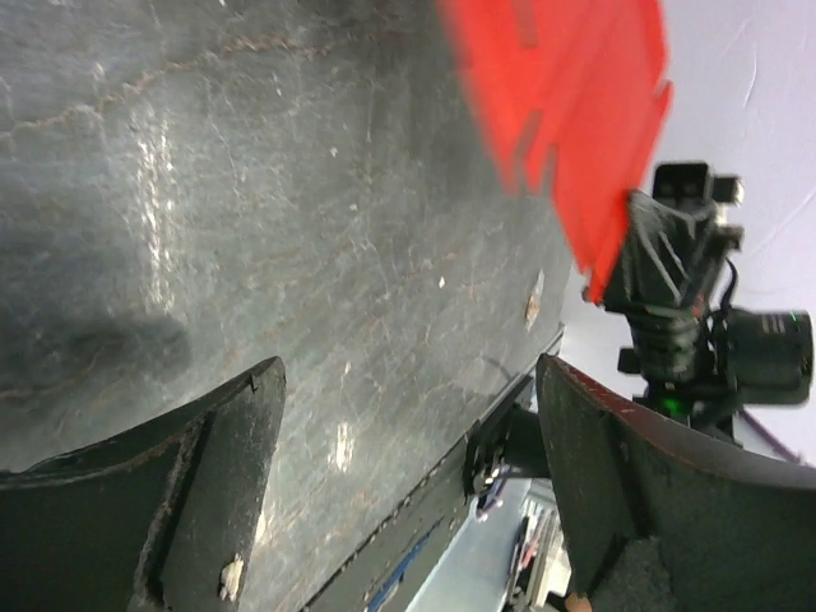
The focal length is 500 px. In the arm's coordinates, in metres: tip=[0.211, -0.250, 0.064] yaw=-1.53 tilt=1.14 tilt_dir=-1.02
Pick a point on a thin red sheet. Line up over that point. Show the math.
Thin red sheet: pixel (562, 75)
Spot straight below the gripper: (264, 333)
Offset right in the image ≈ 0.115 m
Offset up in the image ≈ 0.082 m
Image right, in the arm's axes = (cos(yaw), sin(yaw)) = (cos(-1.53), sin(-1.53)) = (0.041, -0.999)
Image up, in the arm's axes = (-sin(yaw), cos(yaw)) = (0.999, 0.041)
Move = offset right × image right + offset up × image up = 0.115 × (0.041, -0.999) + 0.082 × (0.999, 0.041) = (0.087, -0.112) m
New position = tip + move = (0.211, -0.250) + (0.087, -0.112) = (0.298, -0.362) m
Length of the move = √(0.087² + (-0.112)²) = 0.142 m
Lined up already (within 0.02 m)? 0.142 ≥ 0.02, so no
